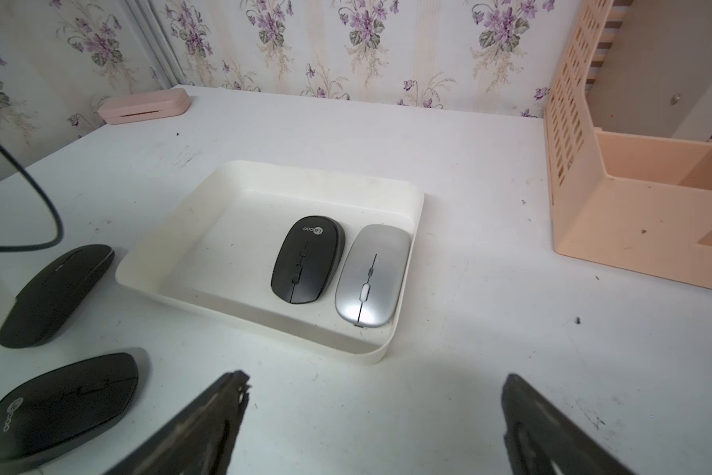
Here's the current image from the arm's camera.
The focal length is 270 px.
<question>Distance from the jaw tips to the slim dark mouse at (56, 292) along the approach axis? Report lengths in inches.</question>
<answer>~5.9 in</answer>
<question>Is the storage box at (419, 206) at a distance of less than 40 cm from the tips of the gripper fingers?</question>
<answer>yes</answer>
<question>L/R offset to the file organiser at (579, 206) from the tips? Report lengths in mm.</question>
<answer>186 mm right</answer>
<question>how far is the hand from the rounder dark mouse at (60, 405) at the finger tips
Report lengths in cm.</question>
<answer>~24.5 cm</answer>
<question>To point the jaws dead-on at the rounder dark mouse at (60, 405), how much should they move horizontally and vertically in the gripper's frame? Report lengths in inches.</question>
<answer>8.6 in left and 3.8 in down</answer>
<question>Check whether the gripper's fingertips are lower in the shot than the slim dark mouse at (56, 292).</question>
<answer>yes</answer>
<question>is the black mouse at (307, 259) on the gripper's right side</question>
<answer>no</answer>
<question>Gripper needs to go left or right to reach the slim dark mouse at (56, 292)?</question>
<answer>left</answer>
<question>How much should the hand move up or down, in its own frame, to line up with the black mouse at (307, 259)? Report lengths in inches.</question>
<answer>1.8 in down</answer>
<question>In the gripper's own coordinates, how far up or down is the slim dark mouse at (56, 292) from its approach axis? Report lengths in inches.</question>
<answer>3.1 in down</answer>
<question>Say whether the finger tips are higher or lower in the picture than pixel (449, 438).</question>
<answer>higher</answer>
